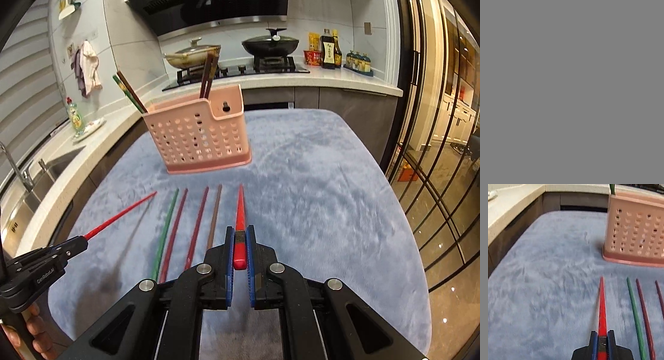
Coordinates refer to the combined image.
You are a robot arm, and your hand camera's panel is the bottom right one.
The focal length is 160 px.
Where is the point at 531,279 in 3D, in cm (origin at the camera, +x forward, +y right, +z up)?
(30.7, -8.8, -1.2)

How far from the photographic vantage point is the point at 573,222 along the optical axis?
49.3cm

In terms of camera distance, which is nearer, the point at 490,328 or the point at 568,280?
the point at 490,328

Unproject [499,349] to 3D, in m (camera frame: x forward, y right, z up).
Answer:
(0.200, -0.122, -0.109)

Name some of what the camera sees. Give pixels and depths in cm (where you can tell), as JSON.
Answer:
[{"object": "red chopstick", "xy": [602, 312]}, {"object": "blue-grey cloth", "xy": [539, 291], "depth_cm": 28.3}, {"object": "pink perforated holder", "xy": [647, 234], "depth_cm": 28.8}]

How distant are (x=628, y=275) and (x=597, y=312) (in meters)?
0.111

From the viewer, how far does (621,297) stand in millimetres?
269

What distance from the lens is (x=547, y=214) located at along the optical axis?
1.839ft

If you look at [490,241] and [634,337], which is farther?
[490,241]

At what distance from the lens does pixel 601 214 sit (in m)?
0.559

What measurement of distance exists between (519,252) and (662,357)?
375 millimetres

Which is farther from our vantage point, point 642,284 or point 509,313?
point 642,284

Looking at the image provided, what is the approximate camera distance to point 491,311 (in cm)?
25.0

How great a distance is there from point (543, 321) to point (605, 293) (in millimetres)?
119

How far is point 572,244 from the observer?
15.54 inches

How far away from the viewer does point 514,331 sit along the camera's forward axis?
8.82 inches

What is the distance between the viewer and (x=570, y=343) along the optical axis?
8.21 inches

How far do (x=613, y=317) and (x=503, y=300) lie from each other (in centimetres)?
19.8
